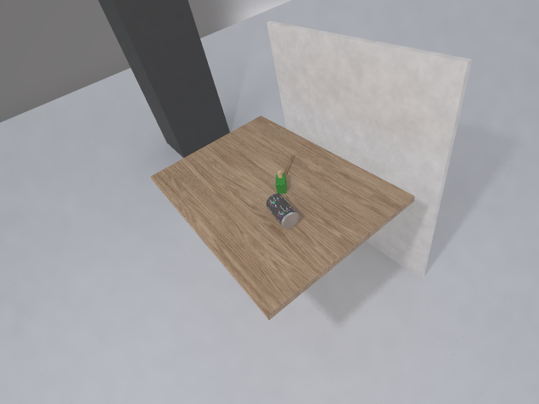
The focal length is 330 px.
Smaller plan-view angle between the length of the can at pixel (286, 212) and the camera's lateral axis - 63 deg
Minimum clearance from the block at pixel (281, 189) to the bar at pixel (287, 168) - 2.2 cm
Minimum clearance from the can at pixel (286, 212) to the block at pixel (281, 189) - 5.3 cm
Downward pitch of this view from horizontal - 43 deg
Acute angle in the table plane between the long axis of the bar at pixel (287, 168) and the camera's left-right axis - 71 deg
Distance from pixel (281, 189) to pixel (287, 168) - 14.0 cm
